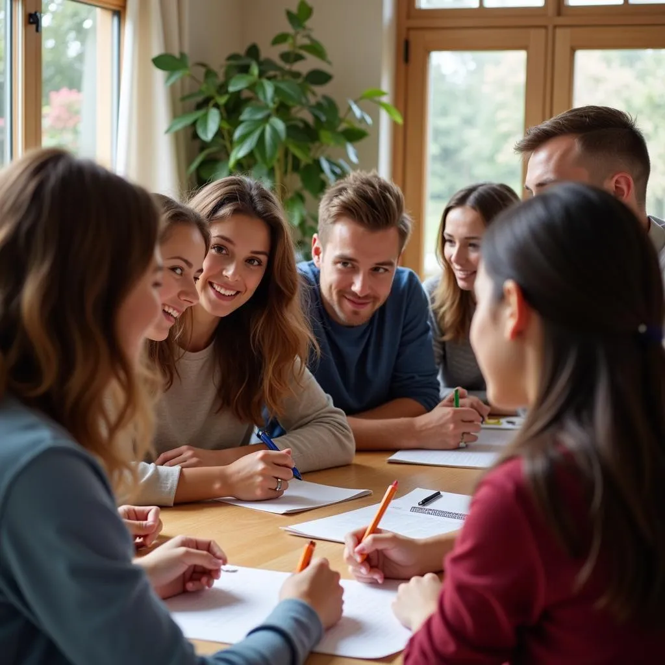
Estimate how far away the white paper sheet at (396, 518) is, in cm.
161.0
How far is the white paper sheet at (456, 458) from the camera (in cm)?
218.3
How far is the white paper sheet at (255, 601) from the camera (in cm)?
120.3
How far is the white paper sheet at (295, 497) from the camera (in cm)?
176.8
